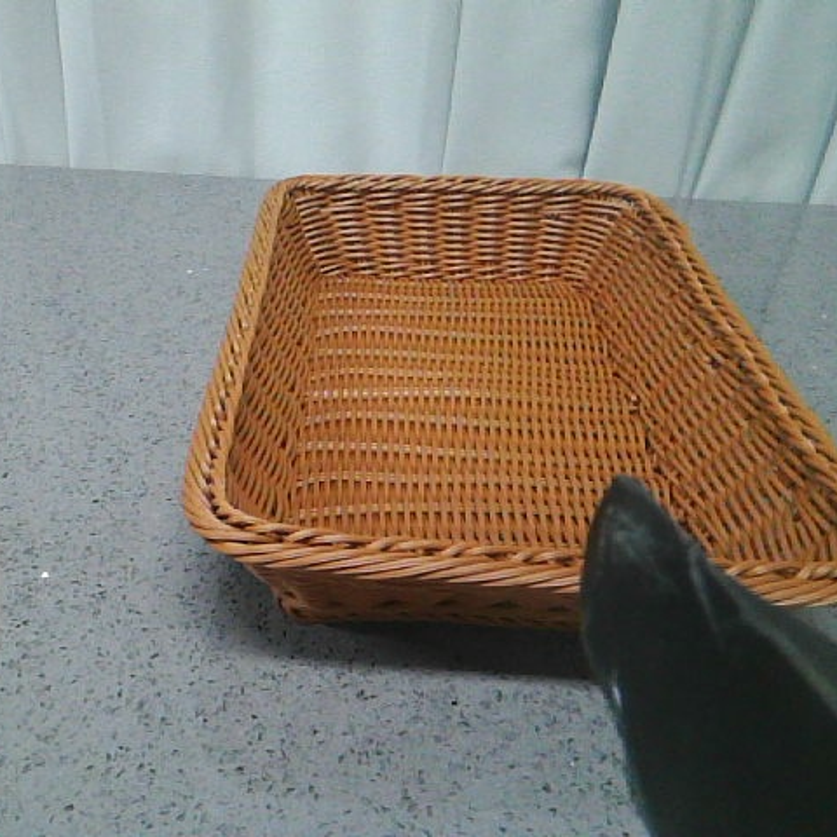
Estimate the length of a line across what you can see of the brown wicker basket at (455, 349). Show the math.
Real size ~ 24.3 cm
Opposite edges: (207, 394), (810, 410)
Apparent size = sqrt((810 - 207)**2 + (410 - 394)**2) = 603 px
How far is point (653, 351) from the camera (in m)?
0.446
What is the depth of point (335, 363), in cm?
47.4
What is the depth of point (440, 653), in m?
0.324
